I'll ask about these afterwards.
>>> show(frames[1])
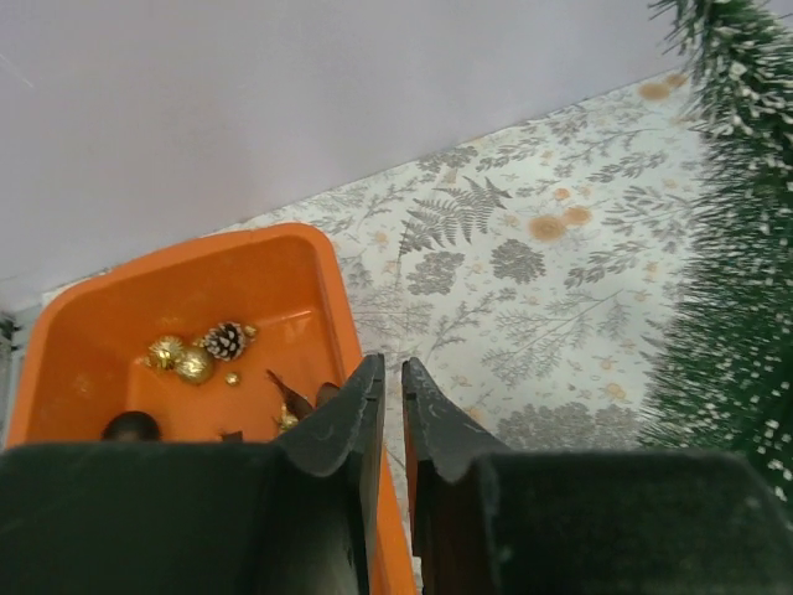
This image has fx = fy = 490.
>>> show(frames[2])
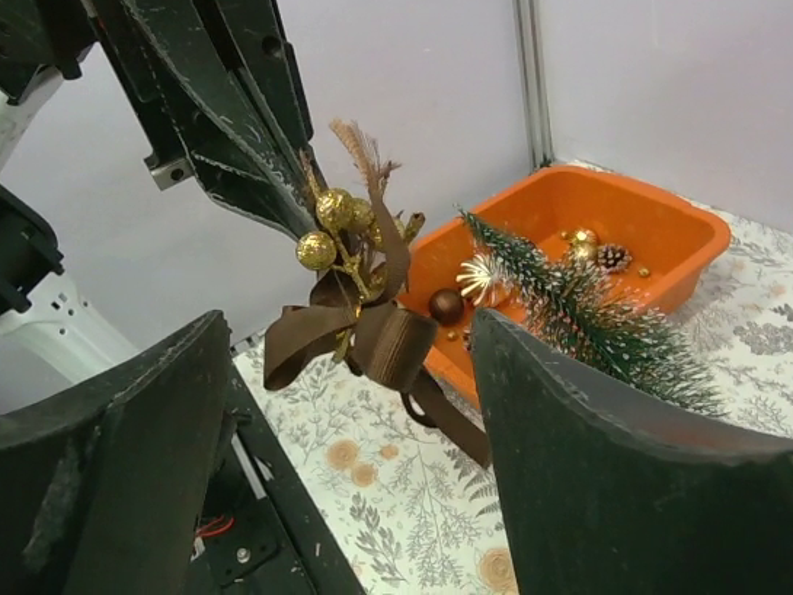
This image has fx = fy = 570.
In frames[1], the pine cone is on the left.
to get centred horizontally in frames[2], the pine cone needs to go left.
